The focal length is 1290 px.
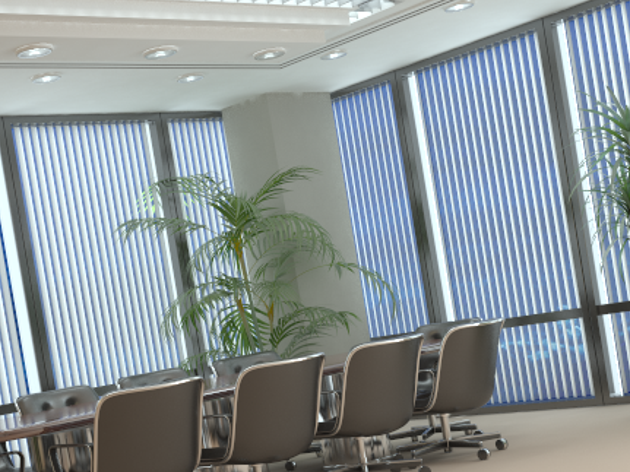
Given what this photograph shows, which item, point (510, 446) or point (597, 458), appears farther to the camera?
point (510, 446)

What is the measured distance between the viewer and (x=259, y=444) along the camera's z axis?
6.84 meters

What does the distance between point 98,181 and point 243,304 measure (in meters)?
1.61

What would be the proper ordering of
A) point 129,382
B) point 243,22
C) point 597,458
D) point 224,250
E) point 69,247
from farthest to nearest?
point 224,250 > point 69,247 > point 129,382 > point 243,22 > point 597,458

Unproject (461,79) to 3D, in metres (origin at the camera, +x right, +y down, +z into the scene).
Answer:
(1.20, -1.29, 11.19)

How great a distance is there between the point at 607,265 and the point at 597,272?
112 mm

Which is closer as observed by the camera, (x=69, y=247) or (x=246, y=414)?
(x=246, y=414)

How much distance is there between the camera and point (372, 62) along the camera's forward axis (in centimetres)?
1092

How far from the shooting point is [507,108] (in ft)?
35.7

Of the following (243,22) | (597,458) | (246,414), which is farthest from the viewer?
(243,22)

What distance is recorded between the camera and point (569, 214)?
34.0ft

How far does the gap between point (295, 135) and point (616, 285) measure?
3.07 metres

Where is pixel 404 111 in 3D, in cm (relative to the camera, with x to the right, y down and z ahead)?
(75, -105, 1143)

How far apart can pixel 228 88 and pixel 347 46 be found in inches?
49.5

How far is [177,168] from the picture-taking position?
11545 millimetres

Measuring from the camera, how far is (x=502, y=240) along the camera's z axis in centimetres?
1100

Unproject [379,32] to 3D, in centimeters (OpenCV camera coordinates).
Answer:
(46, -148, 983)

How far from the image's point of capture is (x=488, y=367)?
8246 mm

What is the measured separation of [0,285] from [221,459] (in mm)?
3858

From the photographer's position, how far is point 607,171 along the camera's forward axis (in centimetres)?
1028

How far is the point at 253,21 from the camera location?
27.2 feet

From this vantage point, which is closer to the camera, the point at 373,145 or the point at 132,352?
the point at 132,352

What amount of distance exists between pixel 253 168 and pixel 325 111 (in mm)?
869
